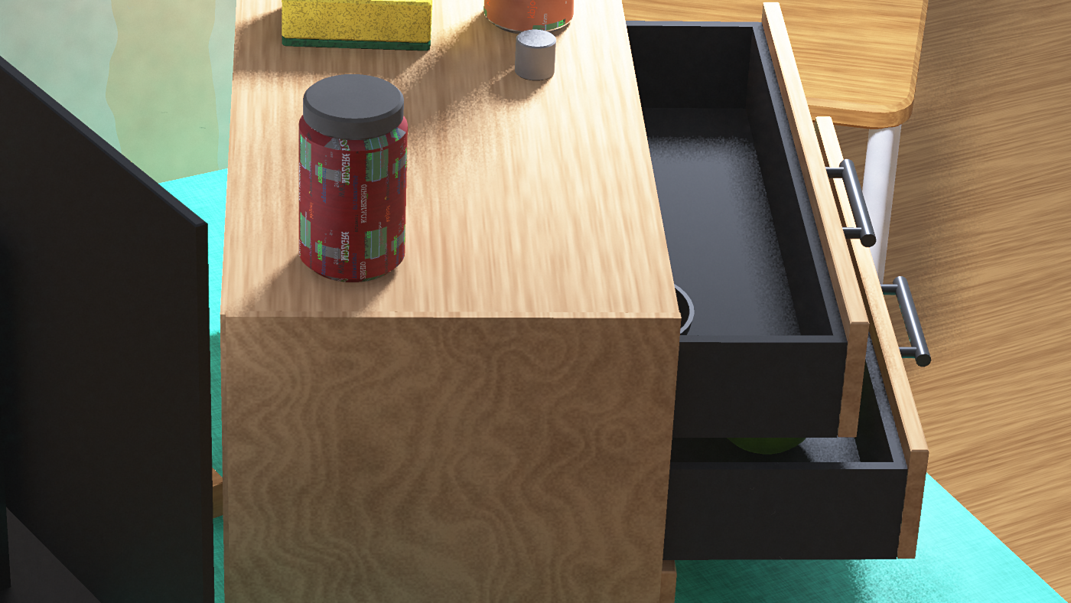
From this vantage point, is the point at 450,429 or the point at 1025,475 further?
the point at 1025,475

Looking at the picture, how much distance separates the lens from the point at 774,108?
220.9 cm

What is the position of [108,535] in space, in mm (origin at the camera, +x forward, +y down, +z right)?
(1969, 149, -273)

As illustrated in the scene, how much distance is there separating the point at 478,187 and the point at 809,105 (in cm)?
135.3

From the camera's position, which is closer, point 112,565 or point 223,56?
point 112,565

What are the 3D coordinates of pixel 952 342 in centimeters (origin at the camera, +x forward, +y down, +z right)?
(380.2, 5.0, 51.4)

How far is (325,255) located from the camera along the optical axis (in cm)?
192.2

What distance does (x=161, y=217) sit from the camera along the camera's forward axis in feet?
5.816

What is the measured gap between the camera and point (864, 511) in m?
2.016

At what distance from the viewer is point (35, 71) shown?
8.264ft

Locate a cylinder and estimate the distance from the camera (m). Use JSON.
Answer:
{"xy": [535, 55], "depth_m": 2.165}

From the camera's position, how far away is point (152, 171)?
8.601 feet

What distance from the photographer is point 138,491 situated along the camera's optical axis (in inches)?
75.21

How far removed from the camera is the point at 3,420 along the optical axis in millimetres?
2055

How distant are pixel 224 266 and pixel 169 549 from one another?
183 millimetres

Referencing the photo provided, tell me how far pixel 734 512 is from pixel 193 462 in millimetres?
379

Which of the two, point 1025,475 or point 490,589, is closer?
point 490,589

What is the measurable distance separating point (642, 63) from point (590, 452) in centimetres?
46.0
